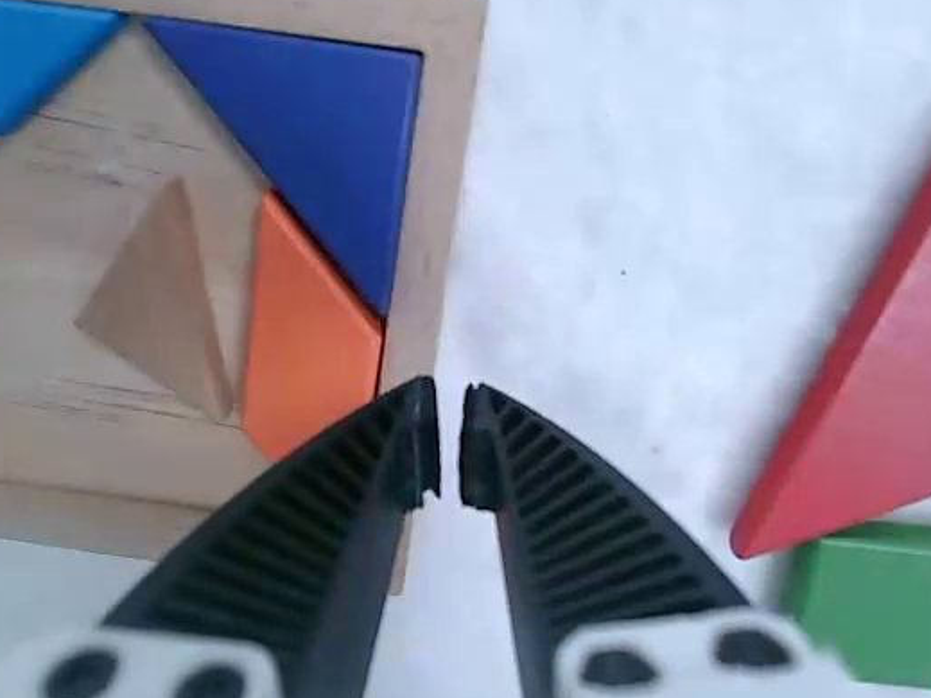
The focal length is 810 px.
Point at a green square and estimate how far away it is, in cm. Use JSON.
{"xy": [892, 598], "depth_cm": 16.3}
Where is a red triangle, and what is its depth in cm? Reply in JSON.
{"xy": [921, 363], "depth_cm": 14.7}
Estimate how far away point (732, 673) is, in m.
0.071
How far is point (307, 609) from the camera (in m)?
0.084
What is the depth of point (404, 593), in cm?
18.1
